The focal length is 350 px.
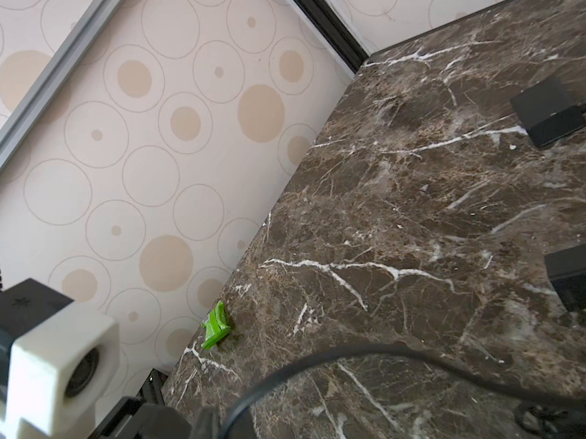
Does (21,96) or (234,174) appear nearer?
(21,96)

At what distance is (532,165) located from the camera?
1.172ft

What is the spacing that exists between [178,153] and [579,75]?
52.4cm

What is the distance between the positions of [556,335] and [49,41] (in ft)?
2.23

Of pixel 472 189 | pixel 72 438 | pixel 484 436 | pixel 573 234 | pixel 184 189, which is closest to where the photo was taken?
pixel 72 438

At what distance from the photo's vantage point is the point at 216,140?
653 mm

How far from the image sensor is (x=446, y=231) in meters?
0.38

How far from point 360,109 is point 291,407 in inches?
18.04

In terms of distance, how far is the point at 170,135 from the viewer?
605mm

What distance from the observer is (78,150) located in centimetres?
52.2

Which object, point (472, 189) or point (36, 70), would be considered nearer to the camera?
point (472, 189)

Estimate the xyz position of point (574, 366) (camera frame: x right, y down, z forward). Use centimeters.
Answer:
(17.2, 8.7, 25.6)

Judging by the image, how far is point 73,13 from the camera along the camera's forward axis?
1.633 feet

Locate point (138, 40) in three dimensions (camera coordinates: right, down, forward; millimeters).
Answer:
(-265, -287, 556)

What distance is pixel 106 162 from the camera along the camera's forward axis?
0.55 m

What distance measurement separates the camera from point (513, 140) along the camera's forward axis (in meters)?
0.39

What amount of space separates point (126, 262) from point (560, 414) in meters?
0.57

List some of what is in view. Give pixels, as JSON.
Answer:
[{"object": "thin black cable", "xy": [346, 352]}]
